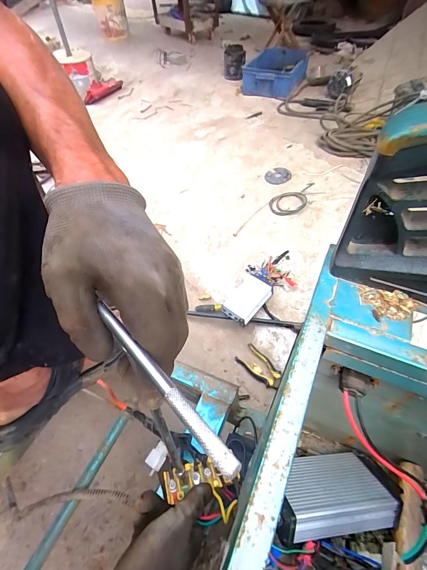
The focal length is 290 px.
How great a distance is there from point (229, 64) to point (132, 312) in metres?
2.776

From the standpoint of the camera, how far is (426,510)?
29.9 centimetres

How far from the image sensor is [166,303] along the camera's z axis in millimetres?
181

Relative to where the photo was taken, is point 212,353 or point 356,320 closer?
point 356,320

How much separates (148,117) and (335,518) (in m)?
2.316

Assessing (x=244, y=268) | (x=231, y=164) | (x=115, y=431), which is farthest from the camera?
(x=231, y=164)

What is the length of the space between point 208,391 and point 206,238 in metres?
0.764

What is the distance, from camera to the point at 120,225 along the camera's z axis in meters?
0.187

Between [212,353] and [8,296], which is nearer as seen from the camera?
[8,296]

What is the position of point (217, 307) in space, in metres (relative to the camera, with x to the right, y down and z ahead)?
(0.013, 0.076, 0.974)

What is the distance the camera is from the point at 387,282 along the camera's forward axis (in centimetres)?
27.8

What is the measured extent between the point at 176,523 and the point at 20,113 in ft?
1.343

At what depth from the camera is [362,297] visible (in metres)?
0.278

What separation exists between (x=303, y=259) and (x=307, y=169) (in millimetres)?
541

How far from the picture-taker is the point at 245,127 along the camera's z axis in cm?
173.2

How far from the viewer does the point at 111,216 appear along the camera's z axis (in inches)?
7.44

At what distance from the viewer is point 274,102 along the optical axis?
6.047 feet

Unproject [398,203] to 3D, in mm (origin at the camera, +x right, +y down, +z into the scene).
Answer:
(148, -65, 232)

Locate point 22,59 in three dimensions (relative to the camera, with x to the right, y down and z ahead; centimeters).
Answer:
(-15.6, -18.4, 23.7)

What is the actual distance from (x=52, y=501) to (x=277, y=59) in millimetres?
2531

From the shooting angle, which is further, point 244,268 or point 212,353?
point 244,268

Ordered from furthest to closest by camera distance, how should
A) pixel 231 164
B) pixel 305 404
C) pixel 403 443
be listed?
pixel 231 164, pixel 403 443, pixel 305 404

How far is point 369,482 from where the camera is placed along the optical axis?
380 millimetres
